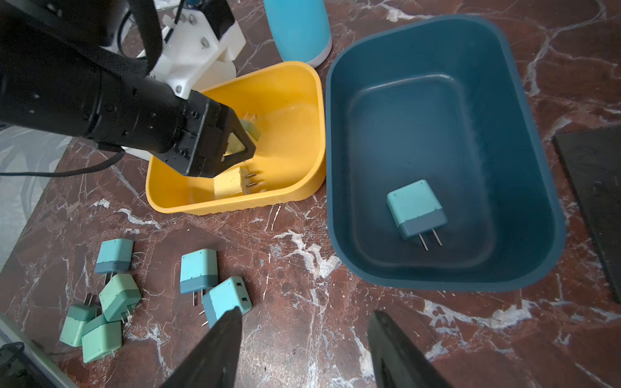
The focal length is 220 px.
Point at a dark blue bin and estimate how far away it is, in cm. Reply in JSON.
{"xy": [428, 109], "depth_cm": 26.2}
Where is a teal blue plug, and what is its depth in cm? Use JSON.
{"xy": [417, 210], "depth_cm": 21.1}
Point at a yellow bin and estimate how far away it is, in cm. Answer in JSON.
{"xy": [279, 93], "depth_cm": 30.8}
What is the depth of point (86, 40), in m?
0.12
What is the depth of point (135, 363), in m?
0.29
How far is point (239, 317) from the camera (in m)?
0.10
